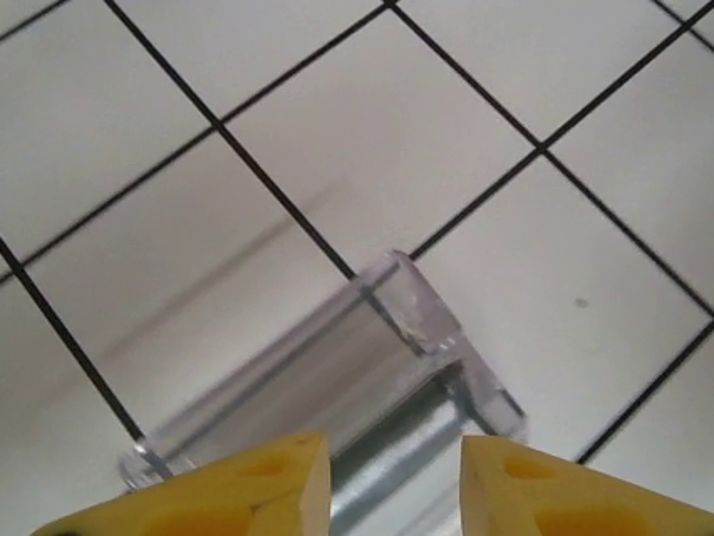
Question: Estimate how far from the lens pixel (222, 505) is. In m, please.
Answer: ~0.073 m

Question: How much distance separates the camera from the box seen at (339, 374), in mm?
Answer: ~257 mm

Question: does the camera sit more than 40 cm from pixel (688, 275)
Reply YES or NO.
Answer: NO

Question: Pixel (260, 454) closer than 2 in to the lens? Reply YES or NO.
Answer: NO

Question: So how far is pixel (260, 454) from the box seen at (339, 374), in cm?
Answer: ~17.4 cm

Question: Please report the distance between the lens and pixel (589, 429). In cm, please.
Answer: ~25.1 cm

